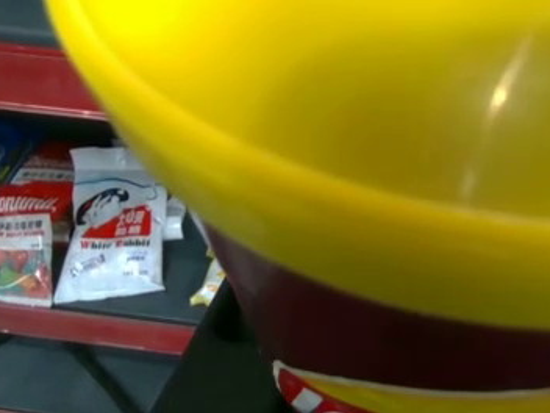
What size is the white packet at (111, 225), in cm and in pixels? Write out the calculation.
Real size ≈ 20.7 cm
Opposite edges: (109, 296), (114, 149)
Size in the image = √((114 - 109)² + (296 - 149)²) = 147 px
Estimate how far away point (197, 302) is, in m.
0.654
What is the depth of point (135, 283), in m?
0.657
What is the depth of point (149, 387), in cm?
98.1
